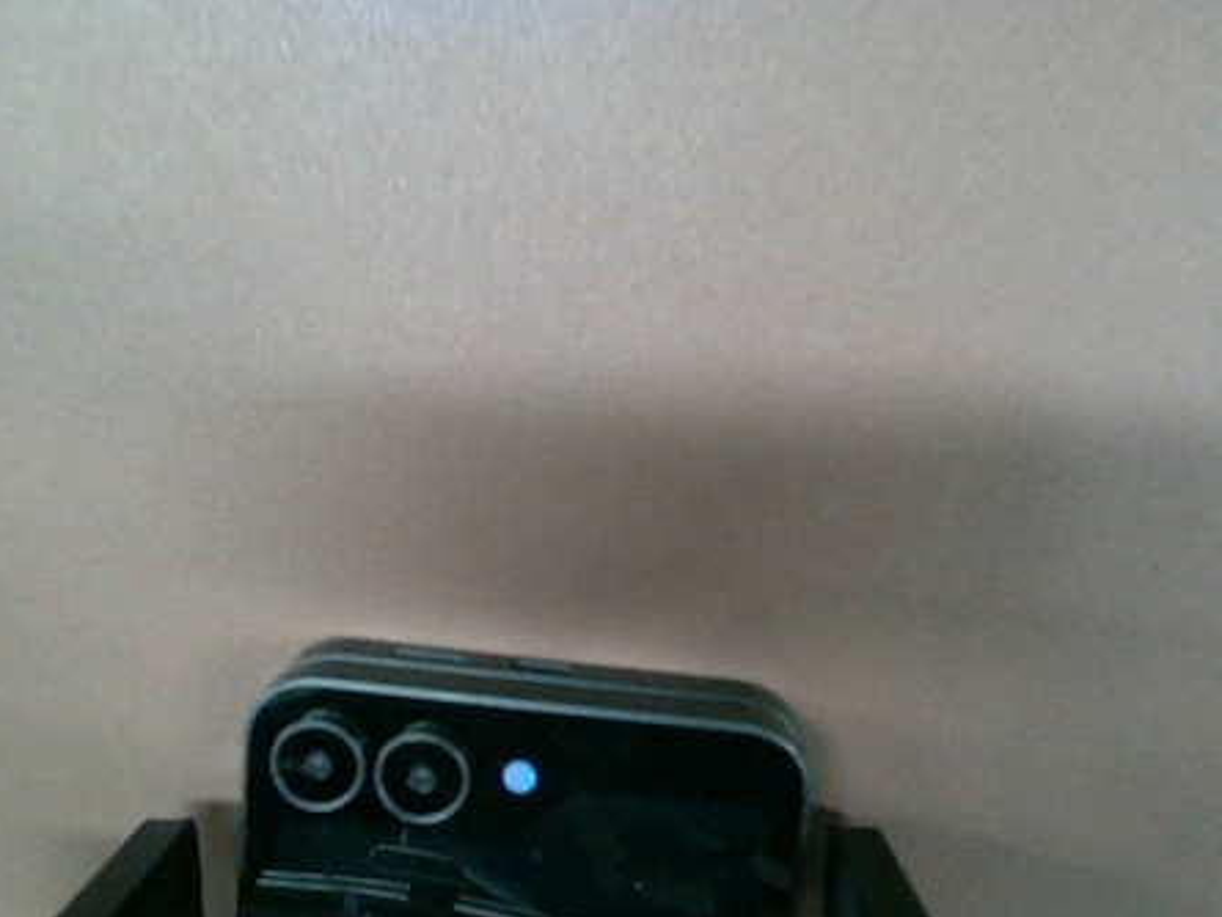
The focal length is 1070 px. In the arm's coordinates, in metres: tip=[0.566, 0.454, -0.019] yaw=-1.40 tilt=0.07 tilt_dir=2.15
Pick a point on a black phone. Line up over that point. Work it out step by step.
Black phone: at (521, 866)
Going straight down, the gripper lands at: (523, 852)
Error right in the image ≈ 0.003 m
Error up in the image ≈ 0.013 m
Image right, in the arm's axes = (cos(yaw), sin(yaw)) = (cos(-1.40), sin(-1.40)) = (0.170, -0.985)
Image up, in the arm's axes = (-sin(yaw), cos(yaw)) = (0.985, 0.170)
Move = error right × image right + error up × image up = 0.003 × (0.170, -0.985) + 0.013 × (0.985, 0.170) = (0.013, -0.001) m
Goal = tip + move = (0.566, 0.454) + (0.013, -0.001) = (0.579, 0.453) m
Length of the move = √(0.013² + (-0.001)²) = 0.013 m
Lined up before moving (within 0.02 m)? 0.013 < 0.02, so yes
